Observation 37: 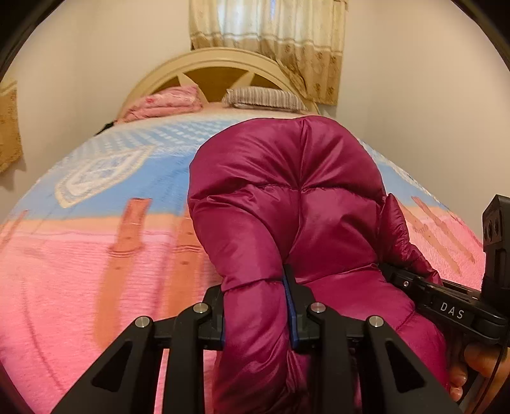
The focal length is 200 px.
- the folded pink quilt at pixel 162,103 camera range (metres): 0.990
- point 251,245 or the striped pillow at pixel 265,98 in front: point 251,245
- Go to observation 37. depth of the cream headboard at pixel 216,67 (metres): 1.200
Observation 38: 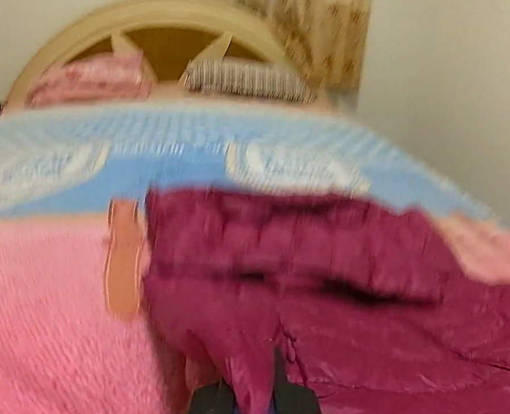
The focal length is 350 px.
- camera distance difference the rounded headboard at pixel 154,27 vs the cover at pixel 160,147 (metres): 0.836
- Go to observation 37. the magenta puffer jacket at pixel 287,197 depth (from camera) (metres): 0.125
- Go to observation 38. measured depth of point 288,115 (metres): 1.353
